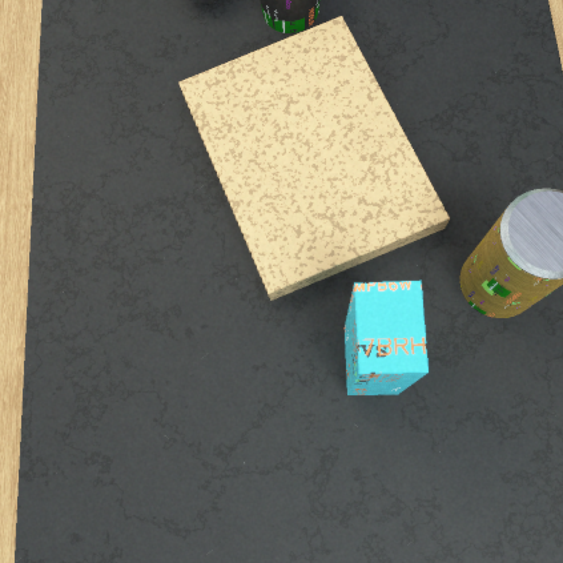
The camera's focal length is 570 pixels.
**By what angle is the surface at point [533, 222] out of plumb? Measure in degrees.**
90°

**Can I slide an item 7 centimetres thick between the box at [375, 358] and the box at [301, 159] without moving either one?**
no

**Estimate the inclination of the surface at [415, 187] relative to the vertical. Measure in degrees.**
90°

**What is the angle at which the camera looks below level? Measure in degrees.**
73°

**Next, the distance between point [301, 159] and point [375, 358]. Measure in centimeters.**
24 centimetres

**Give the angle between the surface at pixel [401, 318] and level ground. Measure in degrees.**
0°

